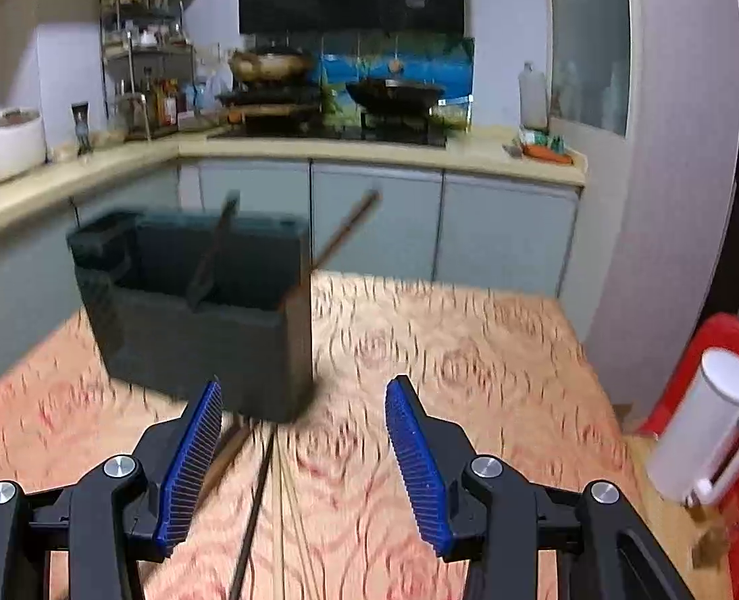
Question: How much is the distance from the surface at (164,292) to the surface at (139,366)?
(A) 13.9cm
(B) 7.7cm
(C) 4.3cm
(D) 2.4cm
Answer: B

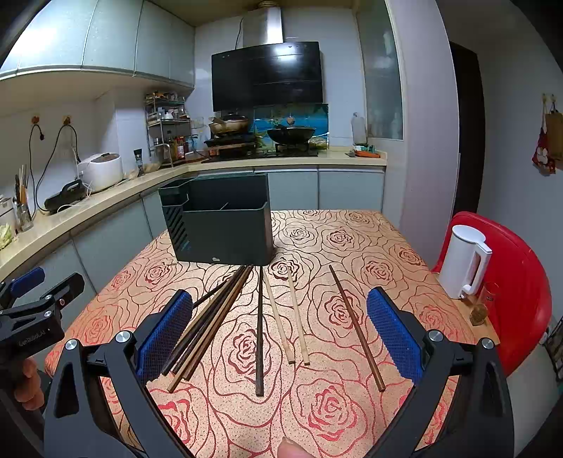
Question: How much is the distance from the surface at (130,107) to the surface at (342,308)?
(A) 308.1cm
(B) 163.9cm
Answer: B

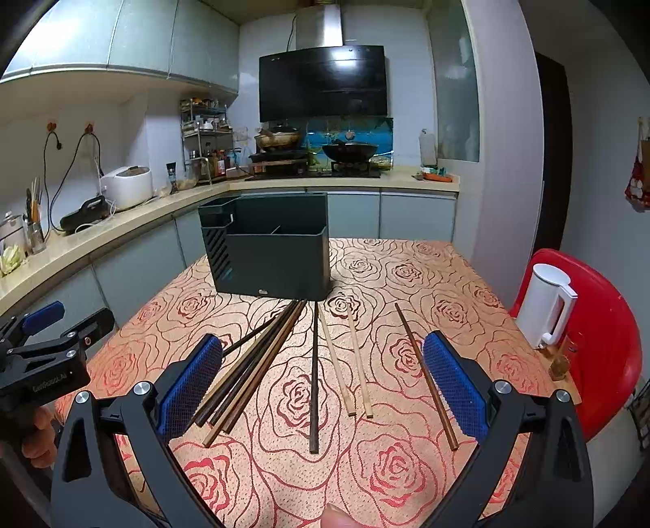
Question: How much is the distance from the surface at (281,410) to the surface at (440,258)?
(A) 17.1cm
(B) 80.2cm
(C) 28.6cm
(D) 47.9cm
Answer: D

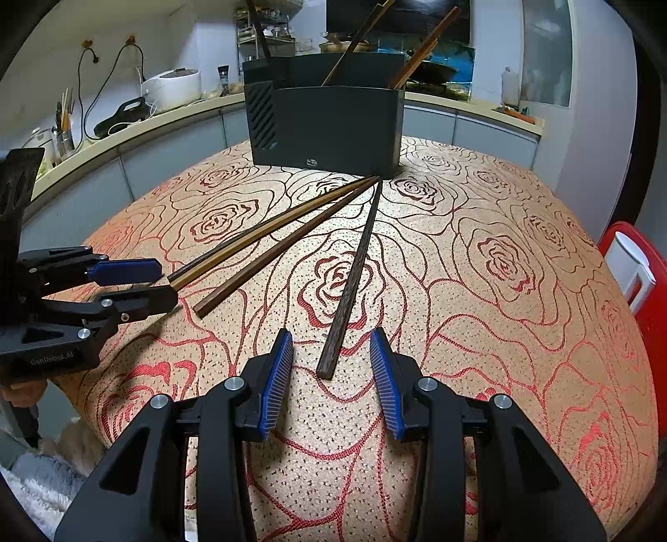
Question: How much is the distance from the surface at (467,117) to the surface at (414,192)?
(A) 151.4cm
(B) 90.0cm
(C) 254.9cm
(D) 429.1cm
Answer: B

